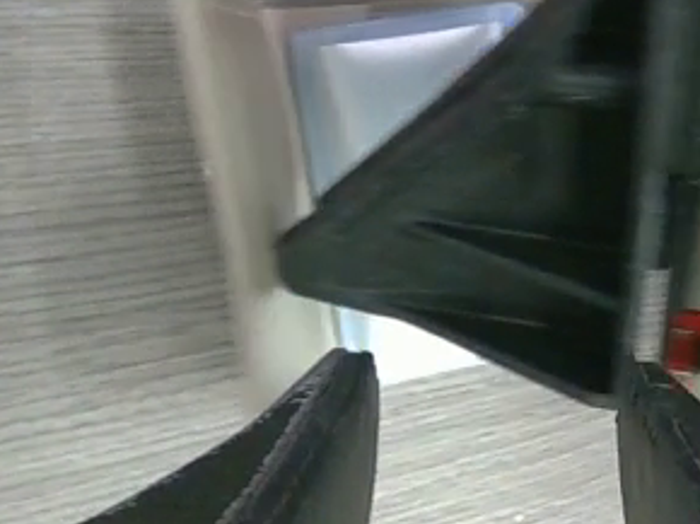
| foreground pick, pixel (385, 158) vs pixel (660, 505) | Pixel (660, 505). |
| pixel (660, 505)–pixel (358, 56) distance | 18 centimeters. |
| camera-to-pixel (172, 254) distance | 25 centimeters. |
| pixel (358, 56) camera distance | 26 centimeters. |
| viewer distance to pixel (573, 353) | 18 centimeters. |
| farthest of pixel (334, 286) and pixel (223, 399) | Pixel (223, 399). |
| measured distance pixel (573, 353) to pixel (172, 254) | 11 centimeters. |
